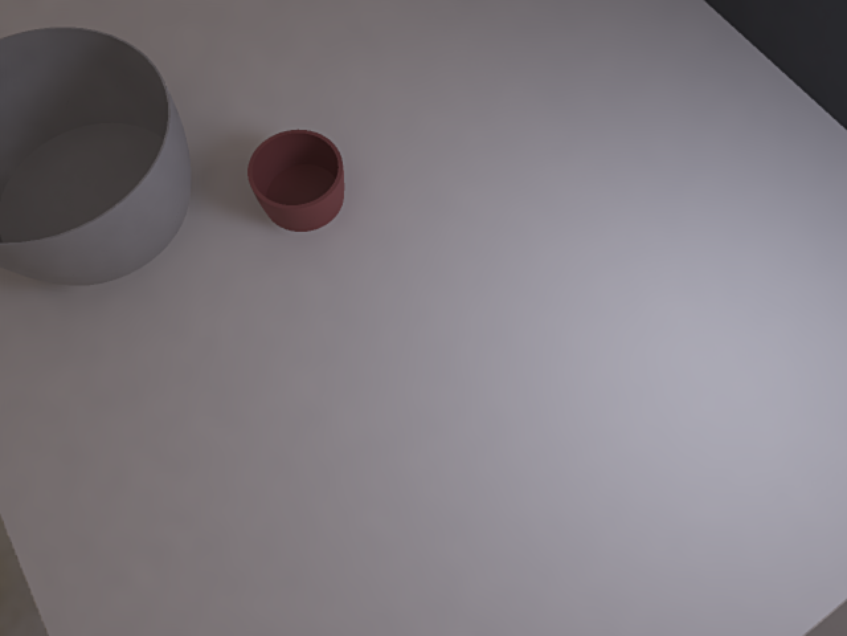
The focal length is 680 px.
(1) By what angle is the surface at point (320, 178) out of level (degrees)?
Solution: about 0 degrees
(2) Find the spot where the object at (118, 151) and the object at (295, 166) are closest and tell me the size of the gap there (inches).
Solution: about 2.4 inches
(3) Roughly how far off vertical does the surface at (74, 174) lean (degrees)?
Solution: about 90 degrees
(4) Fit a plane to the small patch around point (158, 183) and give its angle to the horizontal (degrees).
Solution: about 88 degrees
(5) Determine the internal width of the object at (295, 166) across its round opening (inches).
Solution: about 3.6 inches
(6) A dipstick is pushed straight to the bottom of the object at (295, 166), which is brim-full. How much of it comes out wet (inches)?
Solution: about 2.0 inches
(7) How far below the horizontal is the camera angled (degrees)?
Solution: about 67 degrees
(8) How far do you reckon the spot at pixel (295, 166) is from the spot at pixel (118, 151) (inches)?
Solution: about 8.2 inches
